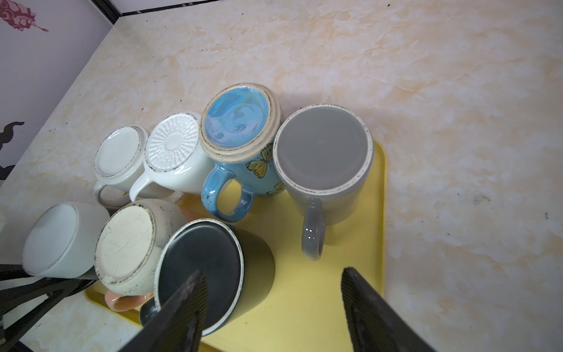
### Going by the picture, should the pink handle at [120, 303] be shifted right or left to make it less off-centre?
Right.

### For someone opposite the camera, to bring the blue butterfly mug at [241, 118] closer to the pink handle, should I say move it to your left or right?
Right.

